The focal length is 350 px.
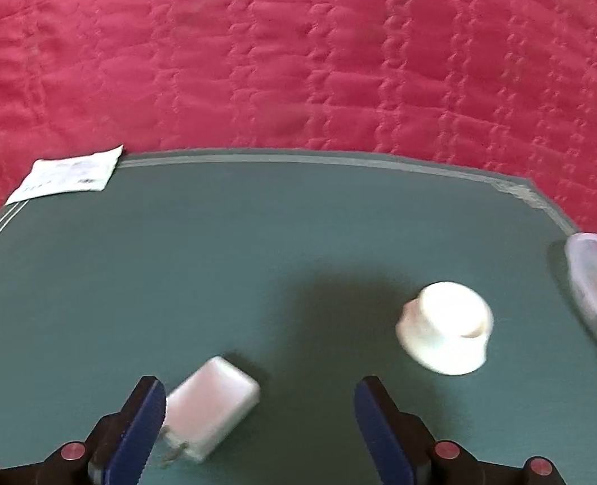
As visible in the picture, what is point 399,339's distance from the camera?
0.664ft

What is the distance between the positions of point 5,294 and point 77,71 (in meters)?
0.327

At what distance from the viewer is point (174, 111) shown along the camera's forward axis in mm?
415

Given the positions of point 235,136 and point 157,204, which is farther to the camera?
point 235,136

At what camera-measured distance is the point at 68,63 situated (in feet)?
1.153

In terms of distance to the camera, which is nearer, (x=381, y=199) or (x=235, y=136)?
(x=381, y=199)

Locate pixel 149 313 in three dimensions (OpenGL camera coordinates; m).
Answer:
(-0.094, -0.044, -0.202)

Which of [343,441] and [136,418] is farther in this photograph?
[343,441]

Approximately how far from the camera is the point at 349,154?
0.460 metres

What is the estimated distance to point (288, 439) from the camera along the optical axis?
0.473 feet

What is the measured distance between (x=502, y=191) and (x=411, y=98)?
0.591 feet

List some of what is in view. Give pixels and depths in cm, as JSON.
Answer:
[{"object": "green table mat", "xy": [204, 260], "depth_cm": 25.1}, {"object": "paper slip", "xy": [69, 173], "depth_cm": 36.5}, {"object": "white round cap", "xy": [446, 330], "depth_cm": 18.2}, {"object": "red quilted bed", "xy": [261, 35], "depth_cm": 38.3}, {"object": "white plug adapter", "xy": [213, 406], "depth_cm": 13.4}]

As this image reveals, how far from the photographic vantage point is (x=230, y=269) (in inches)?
9.64

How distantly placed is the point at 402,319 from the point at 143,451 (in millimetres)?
178

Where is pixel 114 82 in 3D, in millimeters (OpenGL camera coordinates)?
(-235, 222, -380)

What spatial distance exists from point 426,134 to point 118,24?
0.450 m

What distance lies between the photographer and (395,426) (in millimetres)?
79

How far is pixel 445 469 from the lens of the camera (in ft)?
0.204
